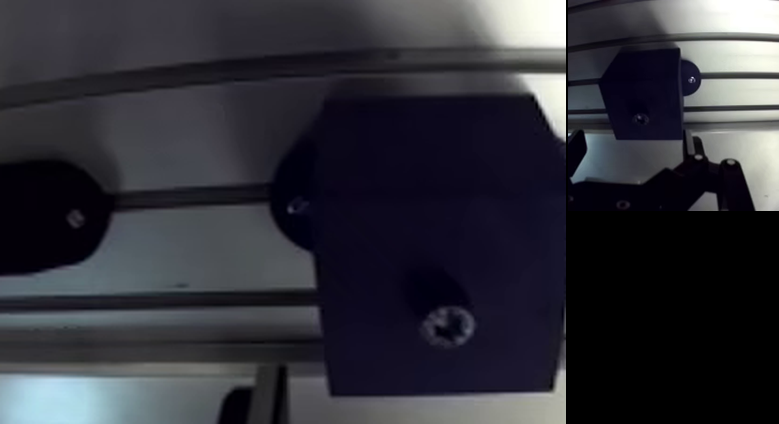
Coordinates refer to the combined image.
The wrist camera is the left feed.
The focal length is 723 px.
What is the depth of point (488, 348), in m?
0.217
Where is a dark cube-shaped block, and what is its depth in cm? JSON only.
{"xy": [447, 241], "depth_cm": 19.6}
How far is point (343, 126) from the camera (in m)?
0.225
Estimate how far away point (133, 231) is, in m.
0.286
